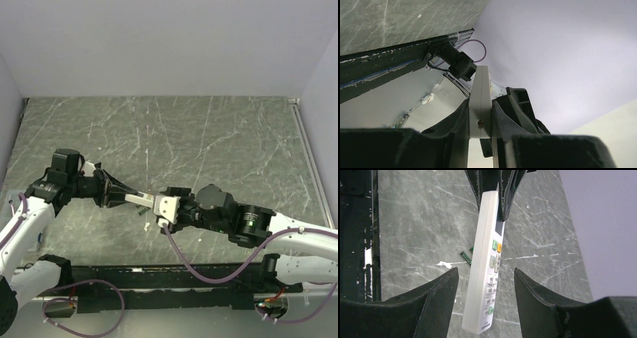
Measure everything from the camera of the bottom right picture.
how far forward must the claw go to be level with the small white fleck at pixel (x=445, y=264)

About 12.3 cm, forward only.

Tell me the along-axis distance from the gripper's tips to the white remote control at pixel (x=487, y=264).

Close to 0.6 cm.

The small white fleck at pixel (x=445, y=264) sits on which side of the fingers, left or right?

From what I can see, left.

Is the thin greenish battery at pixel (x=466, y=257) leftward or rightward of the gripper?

Left, I think.

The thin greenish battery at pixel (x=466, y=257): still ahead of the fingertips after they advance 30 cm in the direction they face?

No

